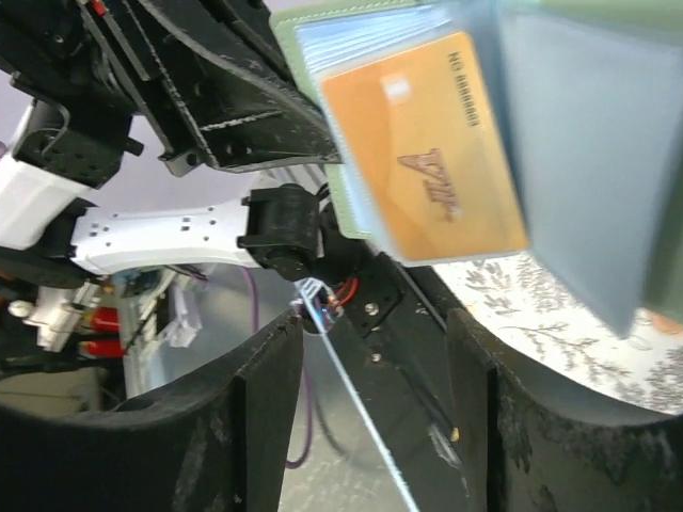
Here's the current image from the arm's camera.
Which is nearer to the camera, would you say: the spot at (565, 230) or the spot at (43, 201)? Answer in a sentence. The spot at (565, 230) is closest.
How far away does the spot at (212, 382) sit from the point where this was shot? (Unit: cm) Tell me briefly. About 9.0 centimetres.
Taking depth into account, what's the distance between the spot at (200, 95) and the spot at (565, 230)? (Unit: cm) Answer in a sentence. My estimate is 16.5 centimetres.
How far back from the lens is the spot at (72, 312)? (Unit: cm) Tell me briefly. Approximately 126.5 centimetres.
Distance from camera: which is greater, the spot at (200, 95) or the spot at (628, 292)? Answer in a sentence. My answer is the spot at (200, 95).
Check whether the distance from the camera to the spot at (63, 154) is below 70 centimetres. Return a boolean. True
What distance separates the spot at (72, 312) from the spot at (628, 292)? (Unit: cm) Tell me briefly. approx 139.6 centimetres
